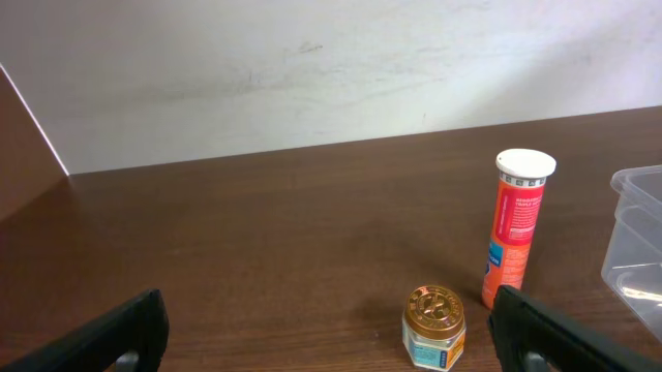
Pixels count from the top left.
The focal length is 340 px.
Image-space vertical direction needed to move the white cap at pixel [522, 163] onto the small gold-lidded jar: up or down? down
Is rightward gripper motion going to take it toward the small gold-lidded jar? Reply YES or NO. YES
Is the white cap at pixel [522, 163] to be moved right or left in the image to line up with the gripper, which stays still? left
